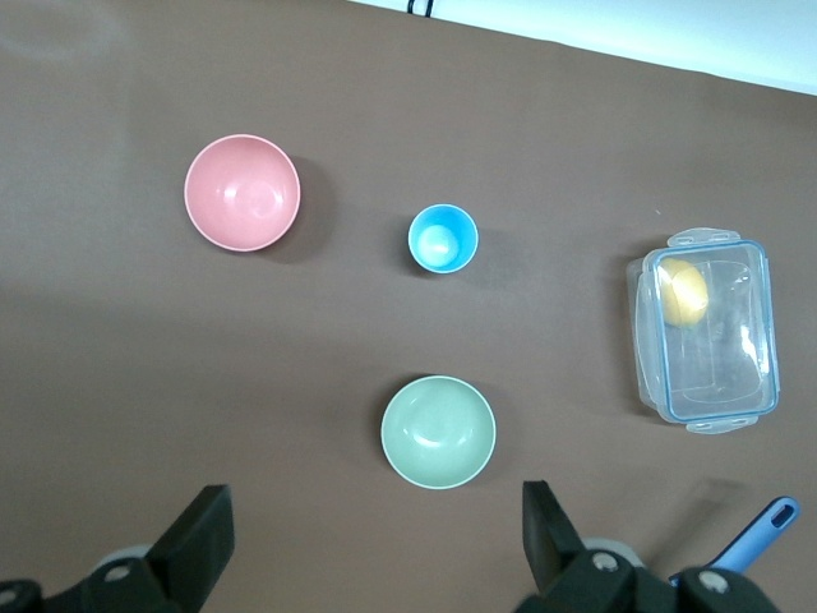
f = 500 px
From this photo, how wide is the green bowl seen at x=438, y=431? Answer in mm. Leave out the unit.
140
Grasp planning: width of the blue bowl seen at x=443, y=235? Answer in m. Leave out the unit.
0.082
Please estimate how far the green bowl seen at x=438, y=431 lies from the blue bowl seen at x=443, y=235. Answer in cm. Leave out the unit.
24.5
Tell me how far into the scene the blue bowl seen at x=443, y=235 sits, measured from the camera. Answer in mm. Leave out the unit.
612
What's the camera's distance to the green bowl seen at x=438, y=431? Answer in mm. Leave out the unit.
624
